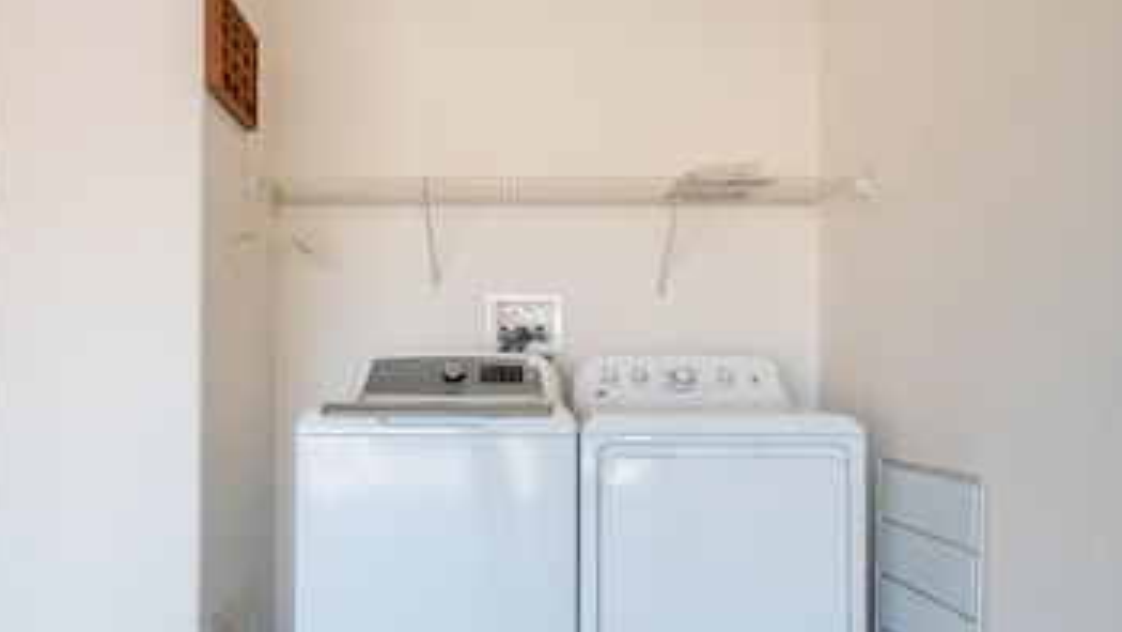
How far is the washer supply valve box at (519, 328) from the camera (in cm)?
294.9
